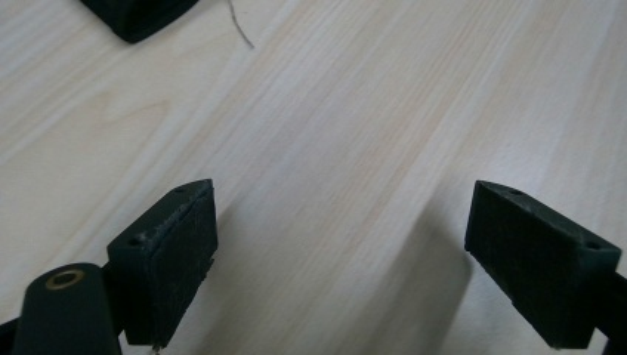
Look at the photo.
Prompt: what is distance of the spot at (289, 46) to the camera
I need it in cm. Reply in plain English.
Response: The spot at (289, 46) sits about 13.1 centimetres away.

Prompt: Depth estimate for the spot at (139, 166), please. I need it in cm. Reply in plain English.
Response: Roughly 11.2 centimetres.

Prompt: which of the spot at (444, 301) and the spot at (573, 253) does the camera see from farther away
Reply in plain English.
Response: That's the spot at (444, 301).

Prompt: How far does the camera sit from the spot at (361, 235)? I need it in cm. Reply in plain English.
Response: Close to 10.7 centimetres.

